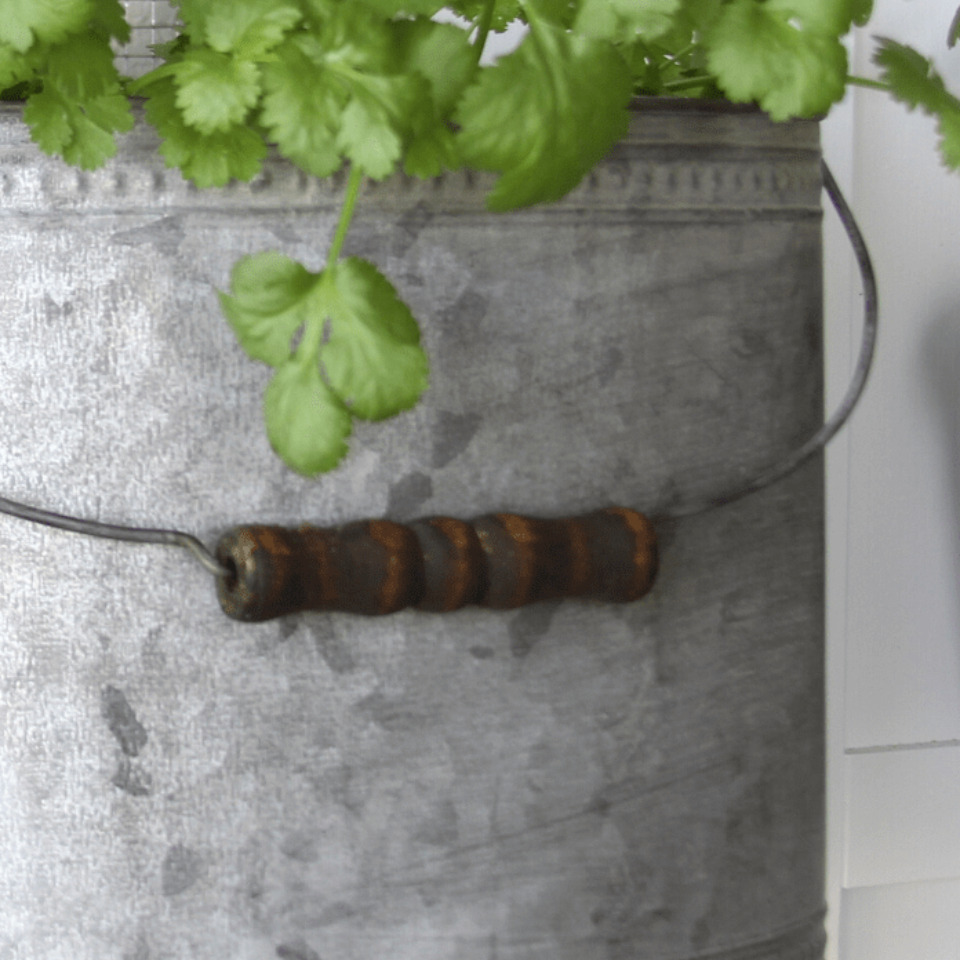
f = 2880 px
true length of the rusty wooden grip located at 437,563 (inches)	3.3
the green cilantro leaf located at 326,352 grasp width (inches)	1.5
